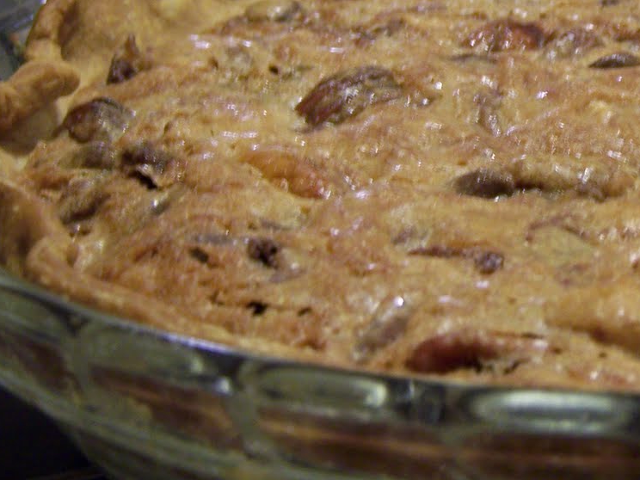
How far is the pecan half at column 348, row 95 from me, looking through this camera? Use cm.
Approx. 40 centimeters.
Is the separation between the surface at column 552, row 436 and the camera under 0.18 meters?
No.
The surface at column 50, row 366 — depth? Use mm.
Approx. 318 millimeters.
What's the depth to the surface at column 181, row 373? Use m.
Approx. 0.31 meters.
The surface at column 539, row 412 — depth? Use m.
Approx. 0.30 meters.
